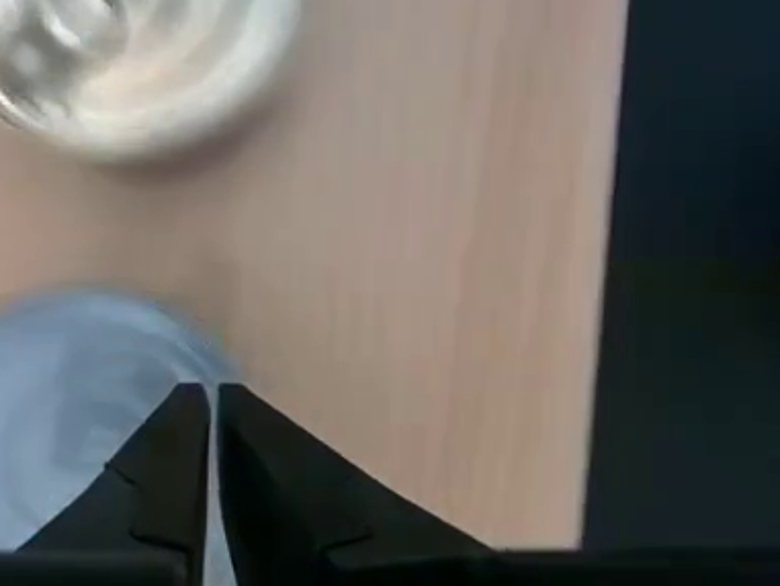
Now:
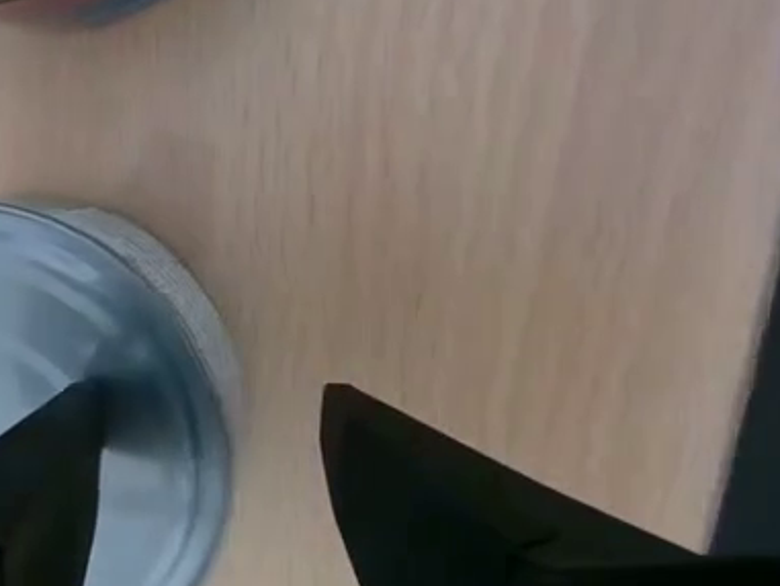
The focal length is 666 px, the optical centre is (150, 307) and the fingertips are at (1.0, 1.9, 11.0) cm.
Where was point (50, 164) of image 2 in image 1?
[116, 271]
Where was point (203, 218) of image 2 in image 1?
[229, 315]
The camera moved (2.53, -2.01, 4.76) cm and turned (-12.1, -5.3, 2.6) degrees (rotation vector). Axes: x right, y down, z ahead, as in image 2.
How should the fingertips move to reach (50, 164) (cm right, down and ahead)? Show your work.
Same point in image 1: (116, 271)
Lens distortion: small
With the camera's turn undone = (116, 271) rotated by (12.1, 5.3, -2.6) degrees = (173, 126)
Parallax in x = 173 - 50 = 123 px
Pixels from centre = 173 - 150 = 23 px
Depth = (focal length × move right - pixels from centre × move ahead) / parallax = (666 × 2.53 - 23 × 4.76) / 123 = (1684.98 - 109.48) / 123 = 1575.5 / 123 = 12.8 cm
Right of the camera = (x - centre x) × depth / focal length = (50 - 150) × 12.8 / 666 = -1.9 cm
Down from the camera = (y - centre y) × depth / focal length = (164 - 307) × 12.8 / 666 = -2.7 cm
Offset = (right, down, depth) - fingertips = (-1.9, -2.7, 12.8) - (1.0, 1.9, 11.0) = (-2.9, -4.6, 1.8) cm
Between the fingers? no
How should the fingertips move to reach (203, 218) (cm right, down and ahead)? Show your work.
Same point in image 1: (229, 315)
Lens distortion: small
With the camera's turn undone = (229, 315) rotated by (12.1, 5.3, -2.6) degrees = (292, 166)
Parallax in x = 292 - 203 = 89 px
Pixels from centre = 292 - 150 = 142 px
Depth = (focal length × move right - pixels from centre × move ahead) / parallax = (666 × 2.53 - 142 × 4.76) / 89 = (1684.98 - 675.92) / 89 = 1009.06 / 89 = 11.3 cm
Right of the camera = (x - centre x) × depth / focal length = (203 - 150) × 11.3 / 666 = 0.9 cm
Down from the camera = (y - centre y) × depth / focal length = (218 - 307) × 11.3 / 666 = -1.5 cm
Offset = (right, down, depth) - fingertips = (0.9, -1.5, 11.3) - (1.0, 1.9, 11.0) = (-0.1, -3.4, 0.3) cm
Between the fingers? no
